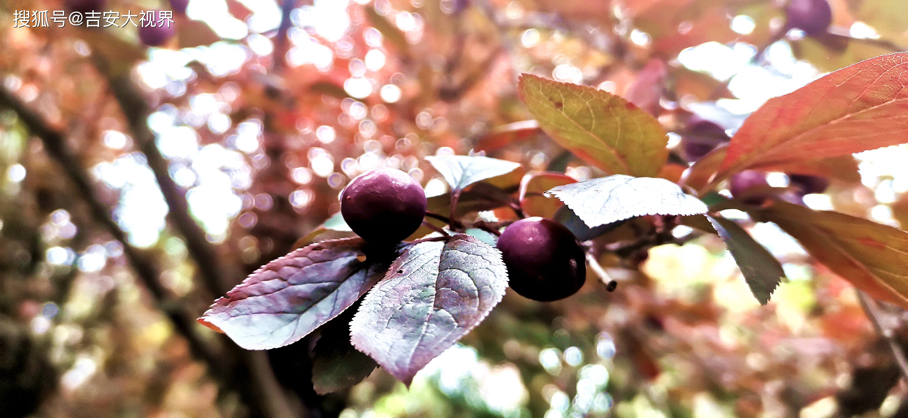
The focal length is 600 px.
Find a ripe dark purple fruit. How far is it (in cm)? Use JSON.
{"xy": [542, 259], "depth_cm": 15.2}
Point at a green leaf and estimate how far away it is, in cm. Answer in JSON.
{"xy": [626, 198], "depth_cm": 14.5}
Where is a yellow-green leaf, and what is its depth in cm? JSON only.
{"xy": [598, 126], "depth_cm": 17.7}
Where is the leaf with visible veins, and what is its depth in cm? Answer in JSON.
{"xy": [295, 294], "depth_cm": 15.5}
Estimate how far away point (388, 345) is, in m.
0.128
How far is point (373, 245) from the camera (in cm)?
16.9
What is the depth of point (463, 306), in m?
0.135
